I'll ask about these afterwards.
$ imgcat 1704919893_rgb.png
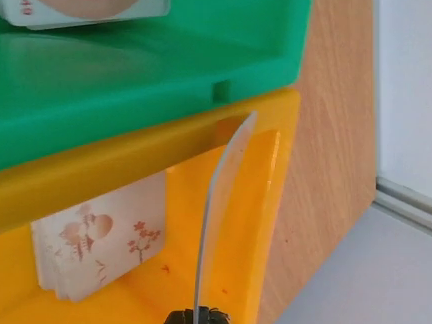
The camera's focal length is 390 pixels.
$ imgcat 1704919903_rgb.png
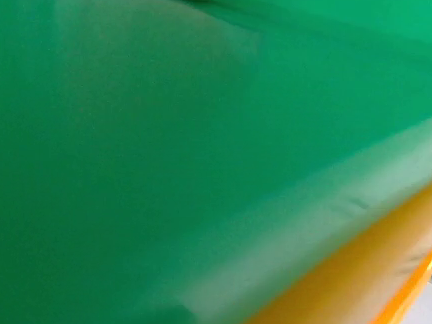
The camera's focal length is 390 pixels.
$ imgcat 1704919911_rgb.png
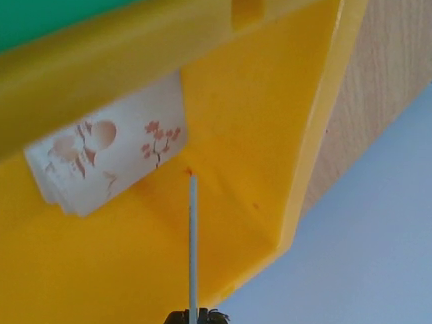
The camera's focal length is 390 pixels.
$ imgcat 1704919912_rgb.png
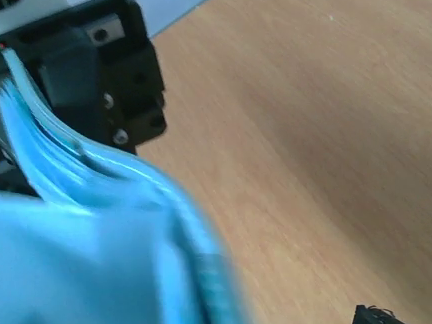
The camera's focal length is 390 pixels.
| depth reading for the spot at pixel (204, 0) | 0.702 m |
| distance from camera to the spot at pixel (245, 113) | 0.522 m |
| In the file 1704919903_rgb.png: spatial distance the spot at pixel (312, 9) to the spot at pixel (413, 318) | 0.414 m |
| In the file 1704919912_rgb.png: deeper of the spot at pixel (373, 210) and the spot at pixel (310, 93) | The spot at pixel (310, 93) |
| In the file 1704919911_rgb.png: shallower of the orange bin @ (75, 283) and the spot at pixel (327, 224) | The orange bin @ (75, 283) |
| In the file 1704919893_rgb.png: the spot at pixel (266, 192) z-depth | 0.142 m |
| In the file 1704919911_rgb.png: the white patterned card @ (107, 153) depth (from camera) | 0.140 m |
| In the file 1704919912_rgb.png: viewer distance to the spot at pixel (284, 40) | 0.570 m |
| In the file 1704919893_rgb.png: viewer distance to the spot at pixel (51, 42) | 0.120 m |
